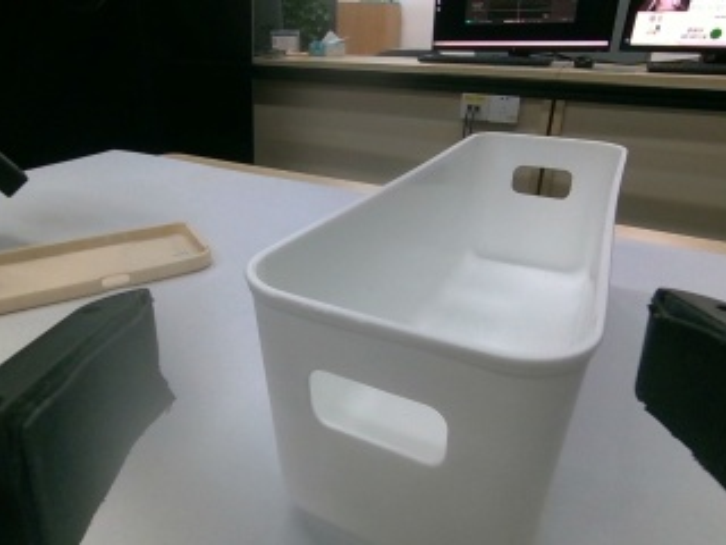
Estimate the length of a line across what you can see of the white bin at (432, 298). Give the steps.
Actual size ≈ 8.8 cm
Edge pixels: (256, 313), (589, 355)
Apparent size = √((589 − 256)² + (355 − 313)²) = 336 px
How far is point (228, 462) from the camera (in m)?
0.202
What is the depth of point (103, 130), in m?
1.607
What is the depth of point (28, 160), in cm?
142.4
